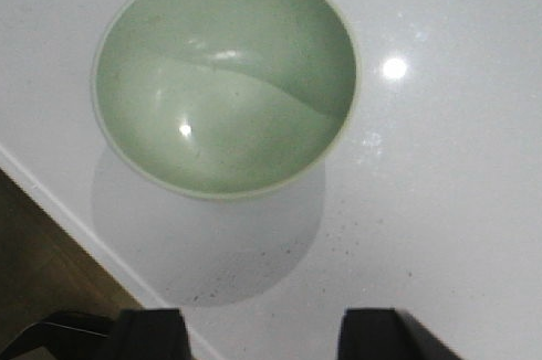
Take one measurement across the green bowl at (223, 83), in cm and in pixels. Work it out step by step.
True size ≈ 12.5 cm
Edges: (104, 39), (344, 119)
Size in the image = √((344 − 104)² + (119 − 39)²) = 253 px
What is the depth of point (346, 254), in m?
0.302
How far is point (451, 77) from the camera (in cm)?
33.0
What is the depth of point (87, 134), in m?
0.337
